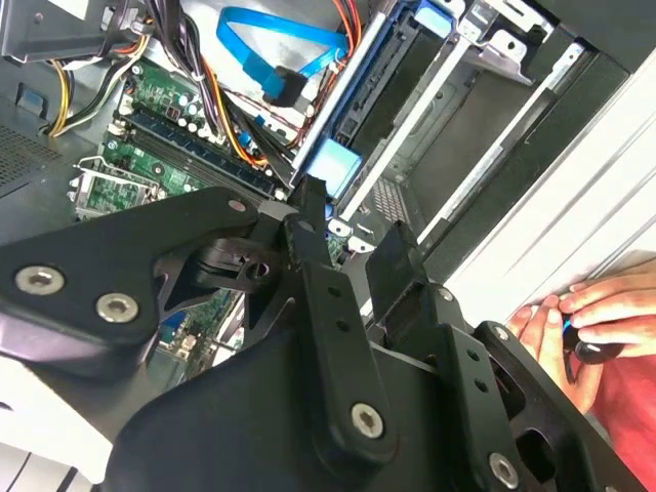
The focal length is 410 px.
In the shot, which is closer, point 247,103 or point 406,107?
point 406,107

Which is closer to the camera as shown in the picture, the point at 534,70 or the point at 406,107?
the point at 534,70

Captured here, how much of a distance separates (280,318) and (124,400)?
0.040 metres

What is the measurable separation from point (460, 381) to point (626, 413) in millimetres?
655

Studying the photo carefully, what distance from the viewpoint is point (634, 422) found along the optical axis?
552mm

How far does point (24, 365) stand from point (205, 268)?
47 mm

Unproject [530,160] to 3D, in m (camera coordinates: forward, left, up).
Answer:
(0.191, -0.097, 0.039)

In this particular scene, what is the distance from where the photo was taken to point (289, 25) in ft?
0.719

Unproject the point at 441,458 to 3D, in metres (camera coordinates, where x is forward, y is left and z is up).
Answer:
(0.073, -0.021, -0.039)

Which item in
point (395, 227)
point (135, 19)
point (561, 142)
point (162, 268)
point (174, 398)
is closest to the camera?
point (174, 398)

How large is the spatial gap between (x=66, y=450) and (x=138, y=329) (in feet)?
0.073

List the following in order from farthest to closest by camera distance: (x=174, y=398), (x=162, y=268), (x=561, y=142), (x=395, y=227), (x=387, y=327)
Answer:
(x=561, y=142)
(x=395, y=227)
(x=387, y=327)
(x=162, y=268)
(x=174, y=398)

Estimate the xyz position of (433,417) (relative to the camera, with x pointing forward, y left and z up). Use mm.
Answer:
(81, -21, -35)

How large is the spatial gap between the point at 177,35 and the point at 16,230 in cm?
19.5

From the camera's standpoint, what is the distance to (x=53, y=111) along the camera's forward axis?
1.170 feet

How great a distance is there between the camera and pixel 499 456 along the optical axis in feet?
0.232

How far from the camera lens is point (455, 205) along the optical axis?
211 millimetres

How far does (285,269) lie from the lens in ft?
0.353

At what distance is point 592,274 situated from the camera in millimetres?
423

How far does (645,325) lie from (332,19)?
0.384 metres

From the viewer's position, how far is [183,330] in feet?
1.466

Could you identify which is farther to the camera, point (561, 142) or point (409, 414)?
point (561, 142)

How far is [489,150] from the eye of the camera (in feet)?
0.648
